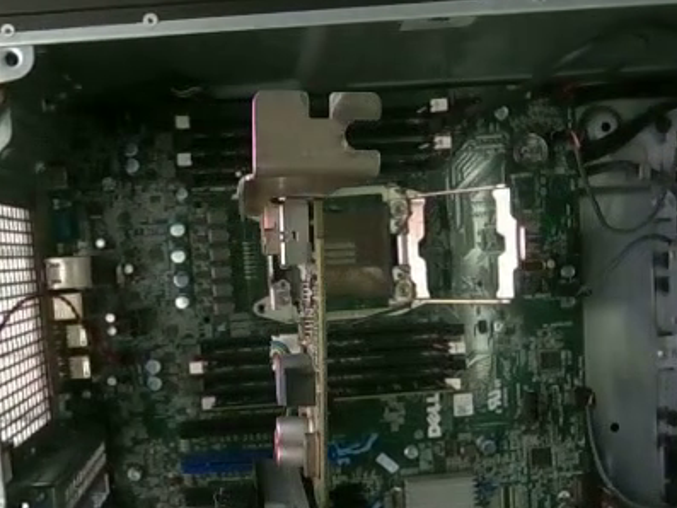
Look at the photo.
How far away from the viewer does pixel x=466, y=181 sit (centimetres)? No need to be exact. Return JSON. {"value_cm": 40}
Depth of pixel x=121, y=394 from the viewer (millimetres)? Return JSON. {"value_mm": 378}
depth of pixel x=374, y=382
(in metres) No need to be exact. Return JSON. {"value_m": 0.39}
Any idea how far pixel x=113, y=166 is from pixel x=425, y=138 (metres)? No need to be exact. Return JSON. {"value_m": 0.18}
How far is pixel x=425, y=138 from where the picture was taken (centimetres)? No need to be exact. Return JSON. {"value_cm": 39}
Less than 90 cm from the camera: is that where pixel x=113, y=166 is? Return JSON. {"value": true}
